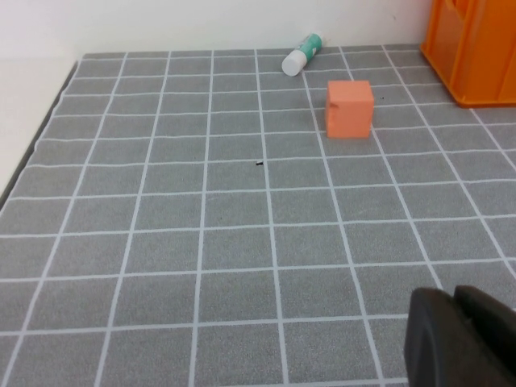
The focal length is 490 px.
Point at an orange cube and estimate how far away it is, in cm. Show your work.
Position in the image: (350, 100)
Edges: (349, 81), (349, 138)
Apparent size = 138 - 81 = 57 px
Actual size: about 5.1 cm
Distance = focal length * actual size / apparent size = 490 * 5.1 / 57 = 43.8 cm
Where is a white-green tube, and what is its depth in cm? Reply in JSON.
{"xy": [300, 56], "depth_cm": 53.2}
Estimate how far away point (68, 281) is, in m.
0.313
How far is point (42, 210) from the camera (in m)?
0.368
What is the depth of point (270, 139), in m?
0.437
